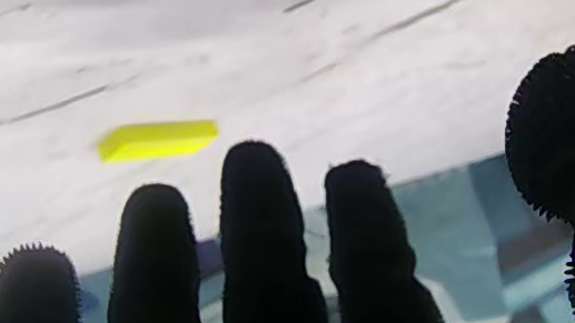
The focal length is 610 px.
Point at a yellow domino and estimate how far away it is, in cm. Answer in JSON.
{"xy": [154, 140], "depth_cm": 22.0}
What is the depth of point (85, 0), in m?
0.130
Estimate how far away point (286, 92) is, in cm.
23.3
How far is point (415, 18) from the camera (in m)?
0.205
